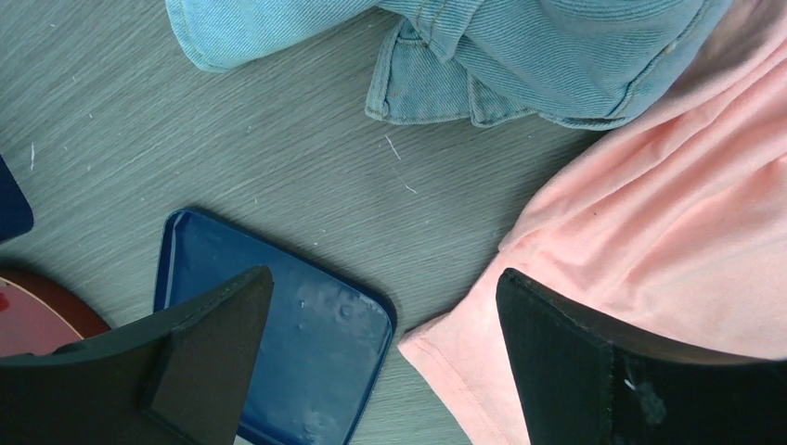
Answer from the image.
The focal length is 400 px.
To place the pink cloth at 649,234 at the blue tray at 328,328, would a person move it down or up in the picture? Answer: down
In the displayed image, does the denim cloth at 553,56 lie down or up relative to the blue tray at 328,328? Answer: up
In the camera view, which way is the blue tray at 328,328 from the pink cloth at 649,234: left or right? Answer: left
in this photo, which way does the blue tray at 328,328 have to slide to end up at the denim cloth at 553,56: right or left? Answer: right
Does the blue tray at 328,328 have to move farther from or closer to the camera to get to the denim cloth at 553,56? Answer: closer
